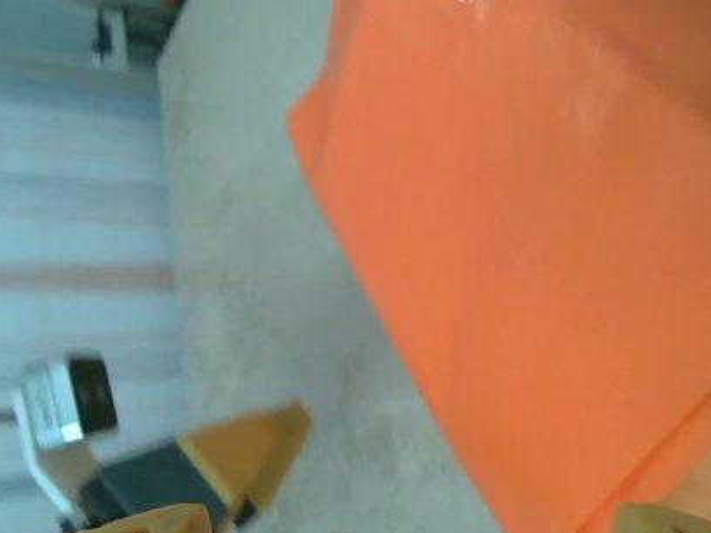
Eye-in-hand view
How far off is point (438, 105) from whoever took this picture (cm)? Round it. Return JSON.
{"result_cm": 25}
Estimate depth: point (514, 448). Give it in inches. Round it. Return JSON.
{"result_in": 8}
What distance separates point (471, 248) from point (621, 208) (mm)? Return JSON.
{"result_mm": 62}
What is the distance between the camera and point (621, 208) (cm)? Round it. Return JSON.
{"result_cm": 18}
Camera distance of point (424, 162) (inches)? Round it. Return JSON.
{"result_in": 10}
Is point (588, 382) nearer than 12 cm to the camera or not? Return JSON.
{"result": false}
